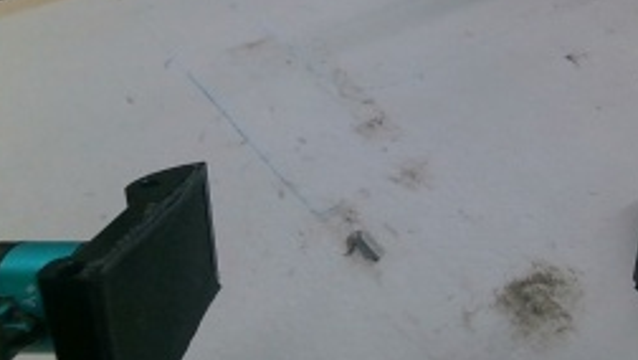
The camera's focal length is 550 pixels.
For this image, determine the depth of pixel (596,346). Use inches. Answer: 6.6 in
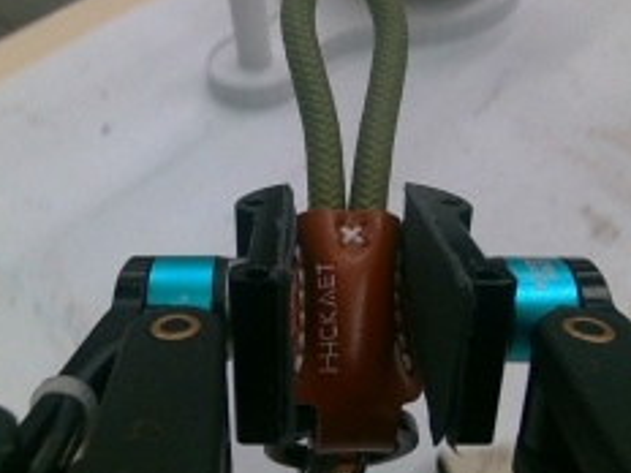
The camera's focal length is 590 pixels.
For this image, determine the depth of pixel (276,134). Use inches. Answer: 12.6 in
